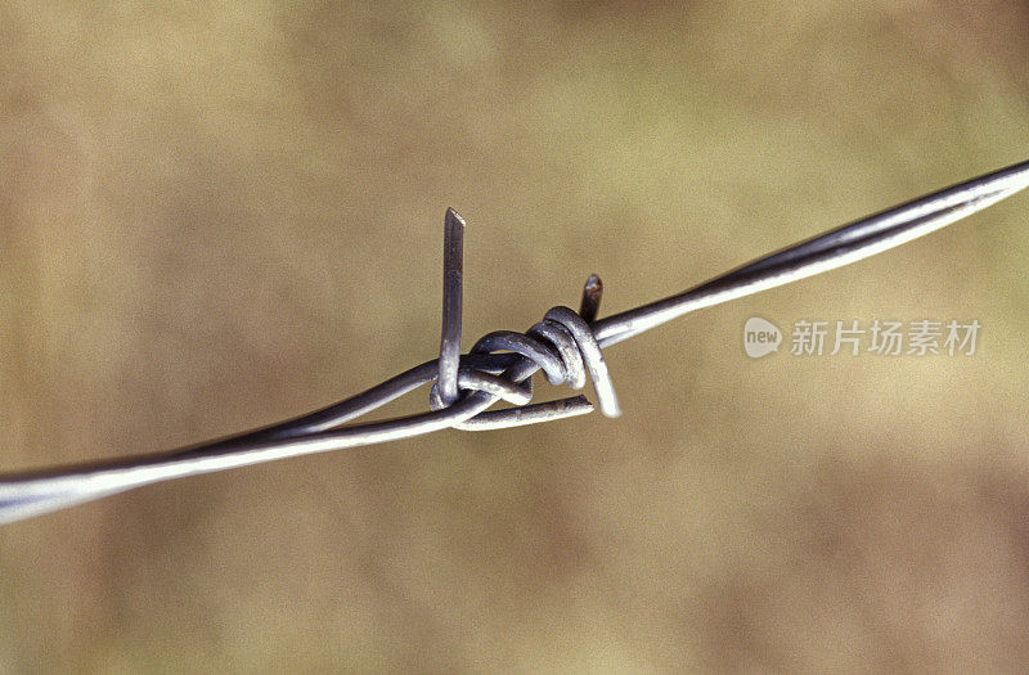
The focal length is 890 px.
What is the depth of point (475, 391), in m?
0.102
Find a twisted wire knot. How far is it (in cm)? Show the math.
Pixel: (535, 354)
Endpoints: (431, 388), (601, 351)
Apparent span = √((601 - 431)² + (388 - 351)²) = 174 px
Real span ≈ 2.0 cm
Depth = focal length × real span / apparent span = 890 × 2.0 / 174 = 10.2 cm
